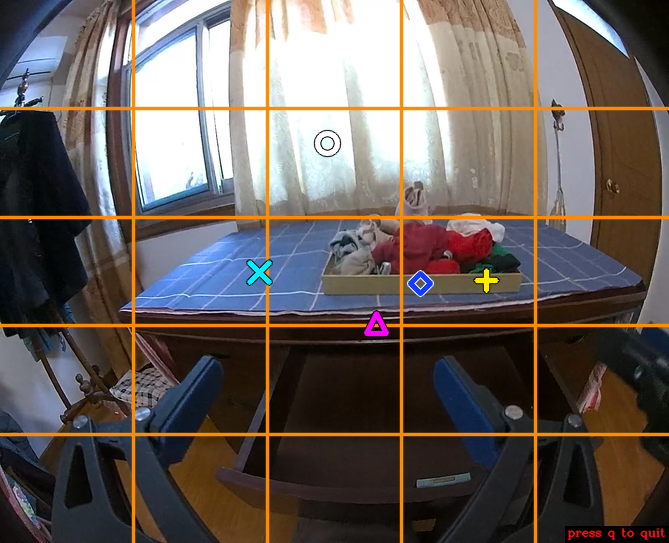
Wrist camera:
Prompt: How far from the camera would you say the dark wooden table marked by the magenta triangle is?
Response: 12.8 in

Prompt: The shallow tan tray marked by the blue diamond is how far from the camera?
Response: 13.2 in

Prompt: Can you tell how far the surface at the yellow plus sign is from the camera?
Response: 12.2 in

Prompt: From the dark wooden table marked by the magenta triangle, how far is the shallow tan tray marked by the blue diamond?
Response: 3.3 in

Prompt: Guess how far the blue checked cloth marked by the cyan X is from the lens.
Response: 19.6 in

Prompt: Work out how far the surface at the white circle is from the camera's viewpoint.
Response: 28.5 in

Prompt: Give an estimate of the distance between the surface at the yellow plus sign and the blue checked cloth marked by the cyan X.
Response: 15.9 in

